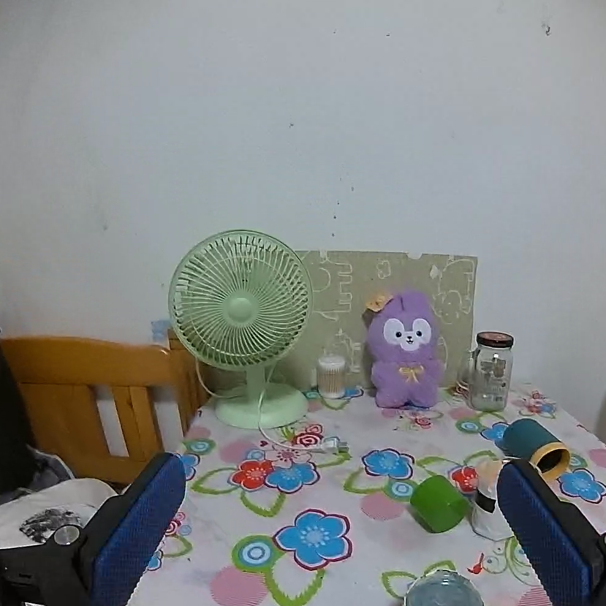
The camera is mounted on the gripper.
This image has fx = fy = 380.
Hey, quick one: which is bigger in the real world, the small container at pixel column 489, row 383 or the green cup?
The small container
Versus the purple plush toy, is the green desk fan further right or further left in the image?
Left
Imagine someone sliding the green desk fan over to the green cup. Right or left, in the image?
Right
to bring the purple plush toy to the green cup, closer to camera or farther from camera?
Closer
In this photo, with respect to the green desk fan, does the small container at pixel column 489, row 383 appear left or right?
Right
Does the width of the purple plush toy exceed 30 cm?
No
